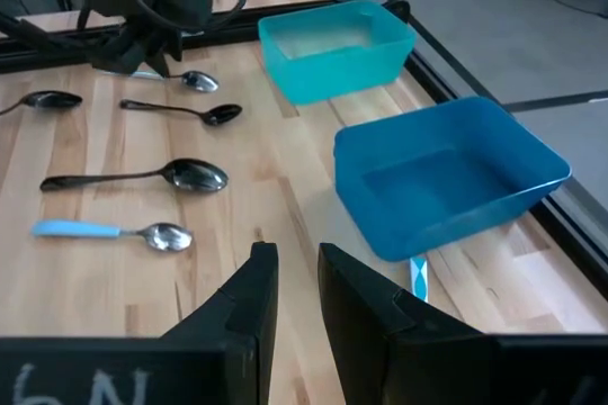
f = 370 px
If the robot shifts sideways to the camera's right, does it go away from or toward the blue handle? away from
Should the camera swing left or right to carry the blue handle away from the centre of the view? right
